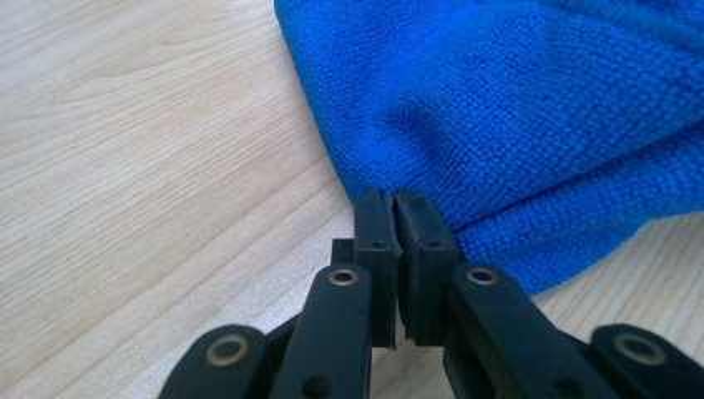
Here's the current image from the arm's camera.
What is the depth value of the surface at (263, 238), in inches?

It's 4.7in away.

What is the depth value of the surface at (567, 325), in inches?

It's 4.0in away.

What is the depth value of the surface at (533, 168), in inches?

It's 3.4in away.

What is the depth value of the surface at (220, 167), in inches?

It's 5.3in away.

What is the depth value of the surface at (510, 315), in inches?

It's 2.3in away.

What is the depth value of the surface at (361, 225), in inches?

It's 3.3in away.

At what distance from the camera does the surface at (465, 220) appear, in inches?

About 3.7in.

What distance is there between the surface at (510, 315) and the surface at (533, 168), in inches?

About 1.7in.

